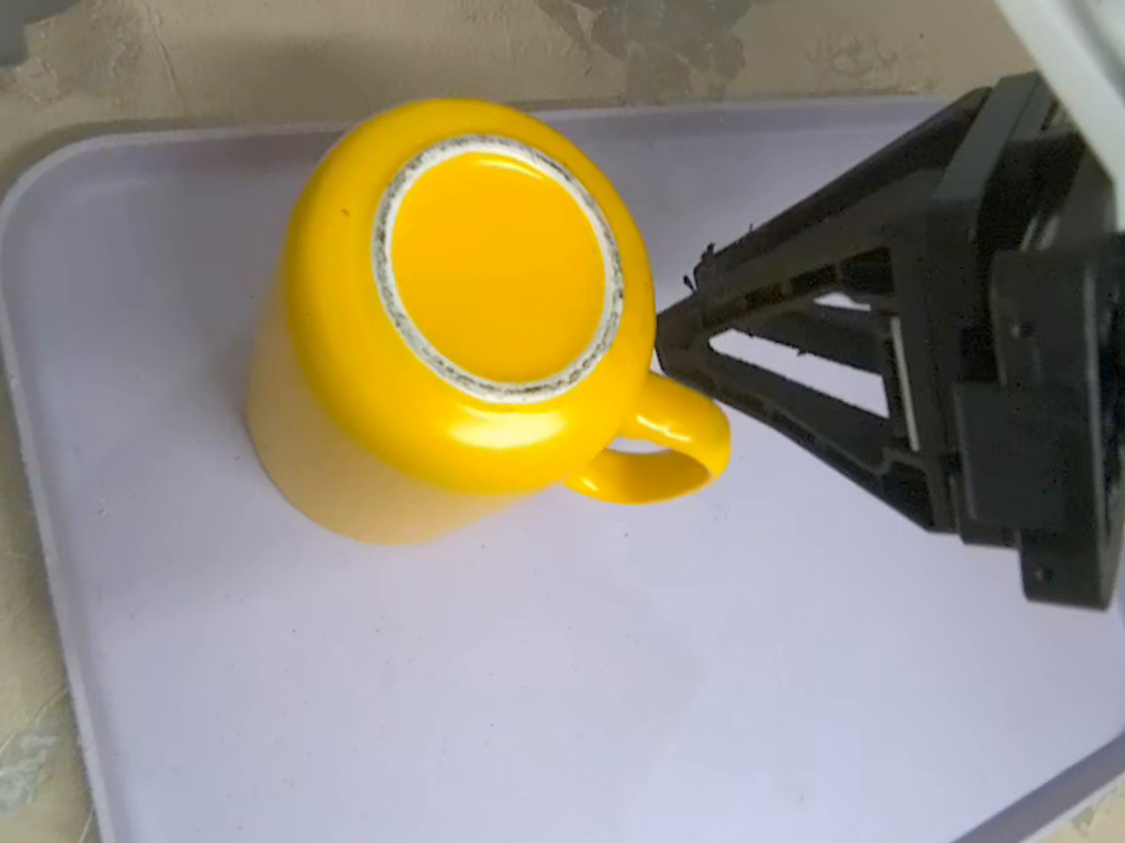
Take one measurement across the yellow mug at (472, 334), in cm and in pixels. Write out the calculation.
Actual size: about 7.7 cm
Opposite edges: (433, 100), (501, 507)
Apparent size = sqrt((501 - 433)^2 + (507 - 100)^2) = 413 px
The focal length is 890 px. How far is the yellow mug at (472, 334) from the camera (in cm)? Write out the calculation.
Distance = focal length * actual size / apparent size = 890 * 7.7 / 413 = 16.6 cm
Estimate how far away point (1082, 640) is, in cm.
36.4
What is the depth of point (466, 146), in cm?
17.6
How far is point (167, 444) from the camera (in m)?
0.233
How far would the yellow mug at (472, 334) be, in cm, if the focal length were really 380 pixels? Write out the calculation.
Distance = focal length * actual size / apparent size = 380 * 7.7 / 413 = 7.1 cm
